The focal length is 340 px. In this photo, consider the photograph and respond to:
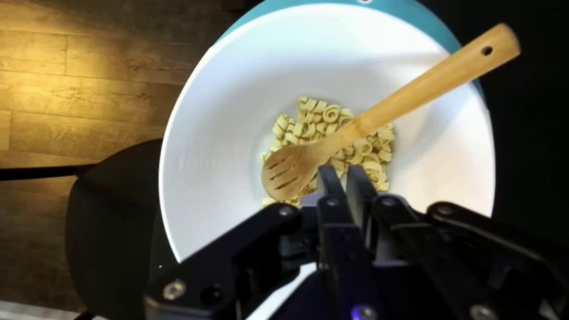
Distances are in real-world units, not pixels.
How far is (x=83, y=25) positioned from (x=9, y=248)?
0.904 m

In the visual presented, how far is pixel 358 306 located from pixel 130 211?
2.554ft

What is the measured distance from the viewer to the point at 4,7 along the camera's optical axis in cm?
126.2

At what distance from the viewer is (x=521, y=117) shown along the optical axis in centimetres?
42.3

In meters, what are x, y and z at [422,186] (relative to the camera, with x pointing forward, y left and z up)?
(0.333, -0.135, -0.026)

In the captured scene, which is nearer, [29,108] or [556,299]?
[556,299]

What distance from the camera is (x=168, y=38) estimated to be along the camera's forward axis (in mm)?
1214

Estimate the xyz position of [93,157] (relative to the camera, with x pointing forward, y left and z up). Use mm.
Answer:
(1268, 717, 11)

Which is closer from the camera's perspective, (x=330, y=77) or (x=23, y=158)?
(x=330, y=77)

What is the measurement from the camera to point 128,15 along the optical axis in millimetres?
1222

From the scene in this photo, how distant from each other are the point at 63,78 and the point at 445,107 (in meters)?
1.392

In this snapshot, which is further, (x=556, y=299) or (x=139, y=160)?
(x=139, y=160)

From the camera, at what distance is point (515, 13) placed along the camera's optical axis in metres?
0.420

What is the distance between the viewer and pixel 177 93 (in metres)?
1.223

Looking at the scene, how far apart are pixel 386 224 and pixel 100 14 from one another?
4.695 ft

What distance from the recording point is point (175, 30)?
1.209m

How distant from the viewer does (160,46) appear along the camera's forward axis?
1218mm
